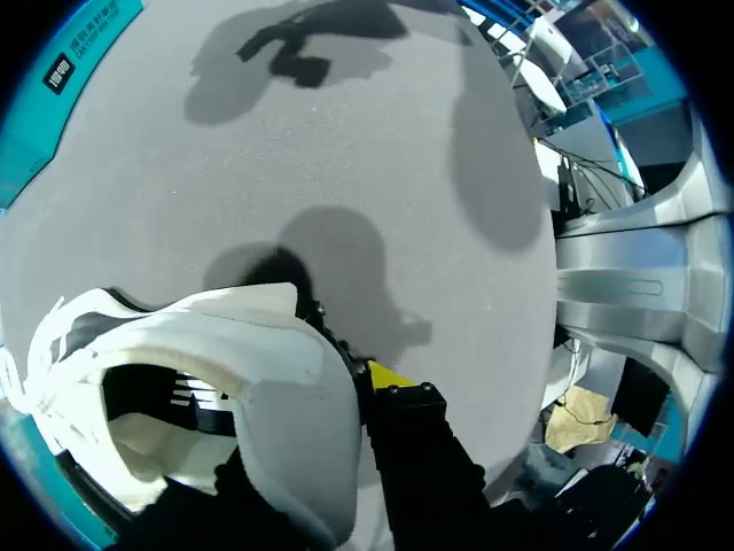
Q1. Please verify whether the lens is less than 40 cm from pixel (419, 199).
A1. Yes.

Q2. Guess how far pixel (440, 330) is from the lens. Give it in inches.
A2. 6.9 in.

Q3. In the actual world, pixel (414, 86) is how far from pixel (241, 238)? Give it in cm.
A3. 19.7 cm.

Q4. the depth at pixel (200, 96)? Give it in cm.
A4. 12.8 cm.

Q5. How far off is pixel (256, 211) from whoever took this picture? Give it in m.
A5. 0.145 m.

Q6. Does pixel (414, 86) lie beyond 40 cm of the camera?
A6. No.

